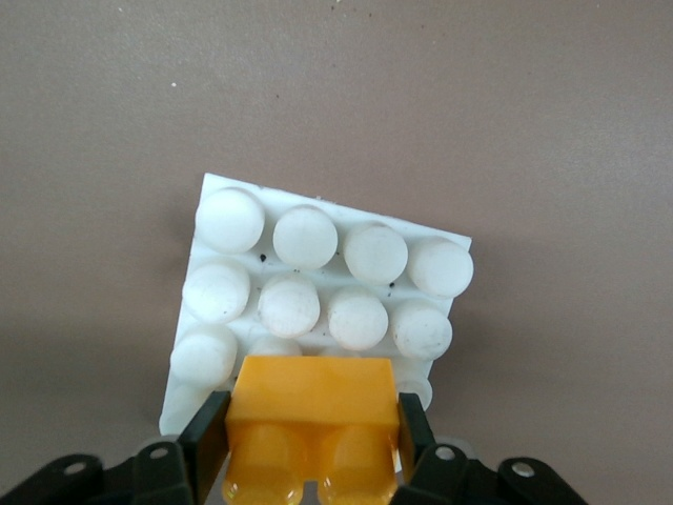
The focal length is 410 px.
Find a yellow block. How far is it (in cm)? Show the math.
Pixel: (309, 418)
Edges: (226, 429), (396, 432)
Size in the image = √((396 − 226)² + (432 − 429)²) = 170 px
True size ≈ 5.9 cm
Distance from the camera = focal length × true size / size in the image = 410 × 5.9 / 170 = 14.2 cm
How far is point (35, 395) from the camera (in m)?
0.198
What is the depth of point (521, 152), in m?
0.198
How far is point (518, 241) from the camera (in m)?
0.209
